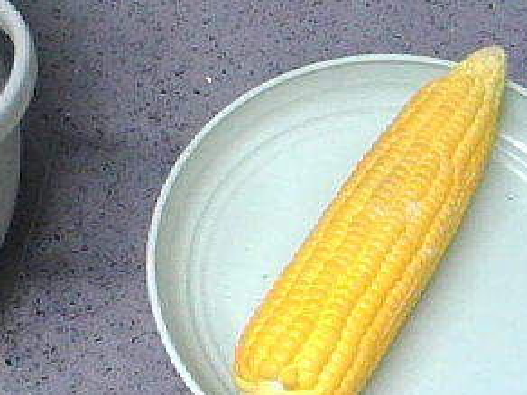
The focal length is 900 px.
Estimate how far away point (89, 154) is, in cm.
40.4
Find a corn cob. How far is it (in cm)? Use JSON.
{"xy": [314, 343], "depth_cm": 30.7}
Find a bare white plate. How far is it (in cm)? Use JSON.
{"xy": [518, 352], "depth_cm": 35.0}
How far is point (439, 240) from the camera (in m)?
0.332
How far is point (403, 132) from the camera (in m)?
0.344
